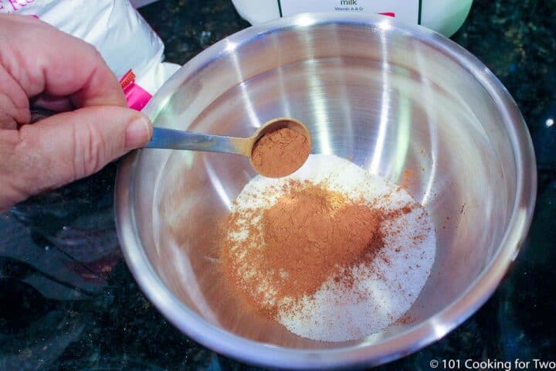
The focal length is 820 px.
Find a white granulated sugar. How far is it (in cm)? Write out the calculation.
Position in the image: (371, 278)
Opposite edges: (250, 181), (411, 304)
Span in the image = sqrt((411 - 250)^2 + (304 - 181)^2) = 203 px
Actual span: about 9.8 cm
Distance = focal length * actual span / span in the image = 820 * 9.8 / 203 = 39.6 cm
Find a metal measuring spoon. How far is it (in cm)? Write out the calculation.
Position in the image: (225, 141)
Opposite edges: (144, 147), (310, 137)
Span in the image = sqrt((310 - 144)^2 + (147 - 137)^2) = 166 px
Actual span: about 7.8 cm
Distance = focal length * actual span / span in the image = 820 * 7.8 / 166 = 38.5 cm
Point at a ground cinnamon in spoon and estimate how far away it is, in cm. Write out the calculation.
Position in the image: (280, 152)
Opposite edges: (253, 165), (308, 141)
Span in the image = sqrt((308 - 253)^2 + (165 - 141)^2) = 60 px
Actual span: about 3.0 cm
Distance = focal length * actual span / span in the image = 820 * 3.0 / 60 = 41.0 cm
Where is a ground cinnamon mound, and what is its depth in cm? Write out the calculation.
Position in the image: (303, 245)
Opposite edges: (228, 279), (378, 209)
Span in the image = sqrt((378 - 228)^2 + (279 - 209)^2) = 166 px
Actual span: about 8.1 cm
Distance = focal length * actual span / span in the image = 820 * 8.1 / 166 = 40.0 cm
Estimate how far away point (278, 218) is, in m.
0.42
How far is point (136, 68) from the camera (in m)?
0.46
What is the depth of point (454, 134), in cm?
40.6
